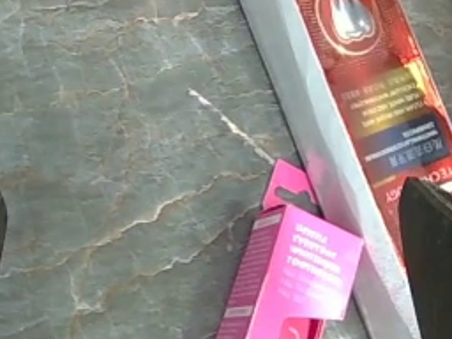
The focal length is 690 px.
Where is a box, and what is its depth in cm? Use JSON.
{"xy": [348, 71], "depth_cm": 29.3}
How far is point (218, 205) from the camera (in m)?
0.294
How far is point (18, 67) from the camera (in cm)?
27.7
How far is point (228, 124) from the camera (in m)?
0.307
